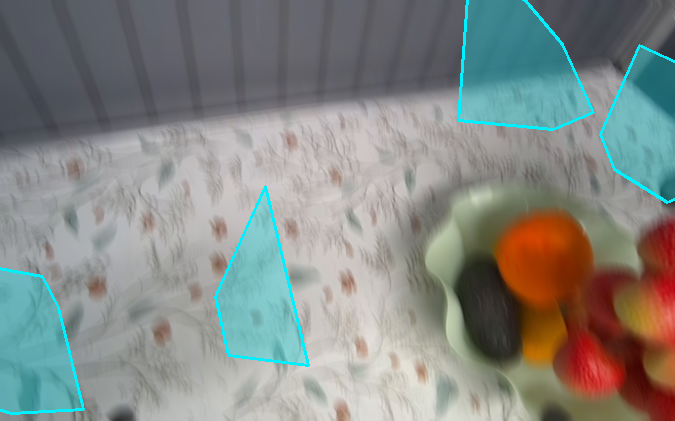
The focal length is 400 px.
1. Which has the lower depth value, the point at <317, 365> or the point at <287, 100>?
the point at <317, 365>
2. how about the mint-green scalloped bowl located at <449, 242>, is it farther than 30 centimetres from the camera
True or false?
true
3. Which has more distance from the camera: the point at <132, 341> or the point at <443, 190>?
the point at <443, 190>
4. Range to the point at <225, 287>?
37.7 centimetres
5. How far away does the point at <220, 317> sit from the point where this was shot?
35.9 centimetres
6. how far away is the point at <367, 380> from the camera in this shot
34.5 centimetres
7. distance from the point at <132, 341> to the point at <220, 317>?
7.2 centimetres
